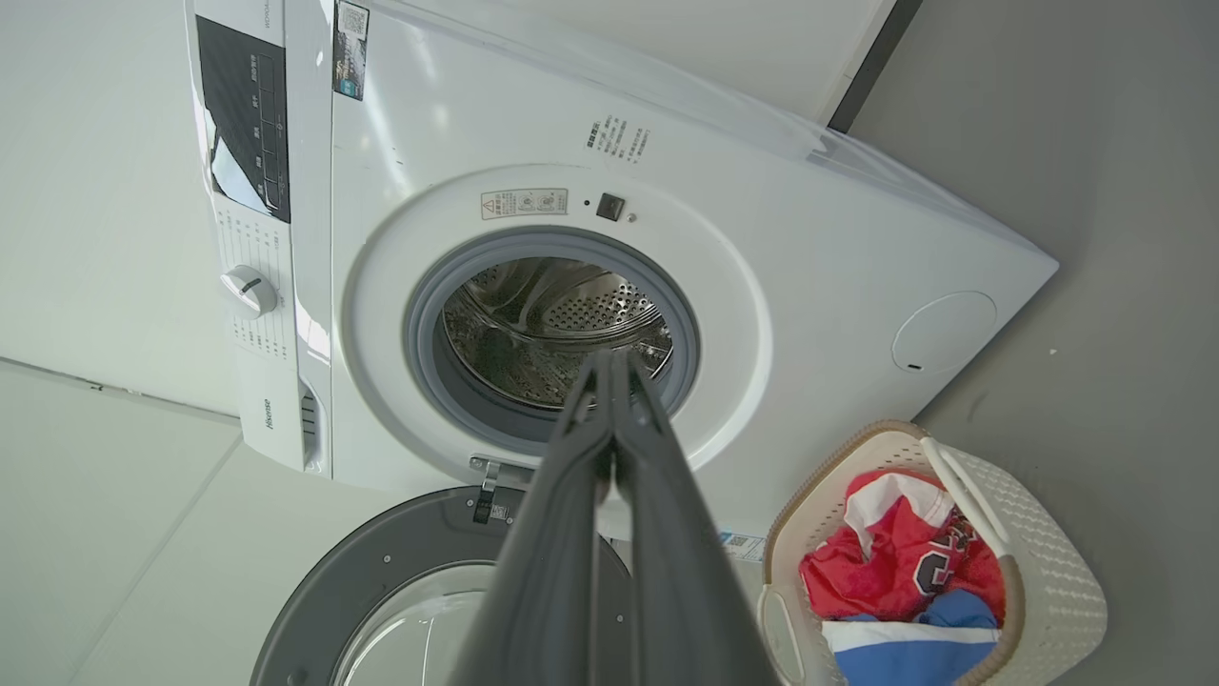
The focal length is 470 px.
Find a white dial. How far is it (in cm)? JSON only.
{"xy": [248, 287], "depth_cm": 47.6}
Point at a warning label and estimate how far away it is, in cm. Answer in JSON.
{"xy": [527, 201], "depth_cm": 43.5}
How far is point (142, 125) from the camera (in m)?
0.898
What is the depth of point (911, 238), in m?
0.439
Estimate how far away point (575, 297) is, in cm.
90.9
